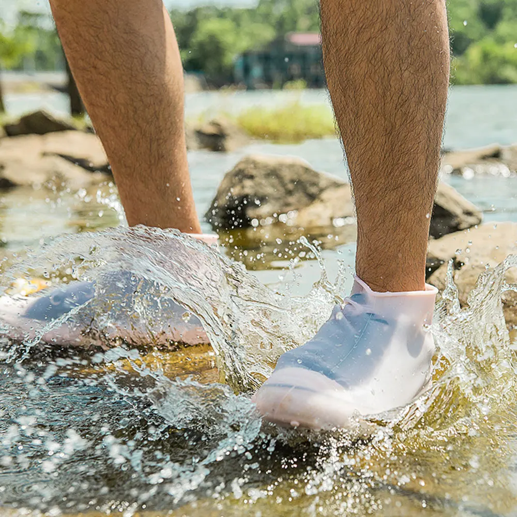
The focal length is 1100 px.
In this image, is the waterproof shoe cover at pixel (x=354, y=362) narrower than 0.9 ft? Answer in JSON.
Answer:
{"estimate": true}
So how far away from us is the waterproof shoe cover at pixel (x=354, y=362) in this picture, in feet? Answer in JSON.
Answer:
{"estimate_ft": 4.0}
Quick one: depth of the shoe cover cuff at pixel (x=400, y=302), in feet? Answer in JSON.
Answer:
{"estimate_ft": 4.1}
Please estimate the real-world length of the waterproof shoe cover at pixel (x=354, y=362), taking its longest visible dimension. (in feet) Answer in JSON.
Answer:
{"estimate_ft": 0.8}
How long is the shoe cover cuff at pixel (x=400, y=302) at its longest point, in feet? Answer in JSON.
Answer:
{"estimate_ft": 0.3}
